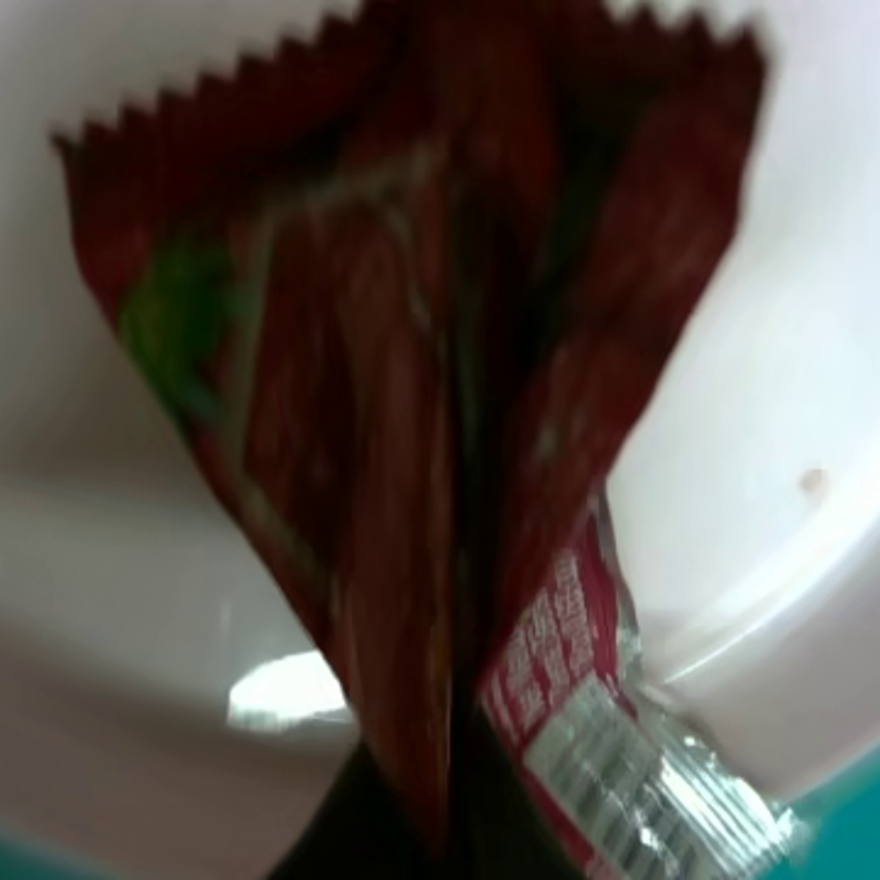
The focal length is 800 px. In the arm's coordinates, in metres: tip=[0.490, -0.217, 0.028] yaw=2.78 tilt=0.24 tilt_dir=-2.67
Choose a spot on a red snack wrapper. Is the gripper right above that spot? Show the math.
Red snack wrapper: at (407, 228)
Going straight down, the gripper lands at: (404, 640)
Gap right in the picture ≈ -0.001 m
Gap up in the picture ≈ 0.057 m
Picture right, in the arm's axes = (cos(yaw), sin(yaw)) = (cos(2.78), sin(2.78)) = (-0.935, 0.354)
Picture up, in the arm's axes = (-sin(yaw), cos(yaw)) = (-0.354, -0.935)
Move = gap right * picture right + gap up * picture up = -0.001 * (-0.935, 0.354) + 0.057 * (-0.354, -0.935) = (-0.019, -0.054) m
Goal = tip + move = (0.490, -0.217) + (-0.019, -0.054) = (0.471, -0.271) m
Length of the move = sqrt((-0.019)^2 + (-0.054)^2) = 0.057 m
Lined up (within 0.02 m)? 0.057 >= 0.02, so no
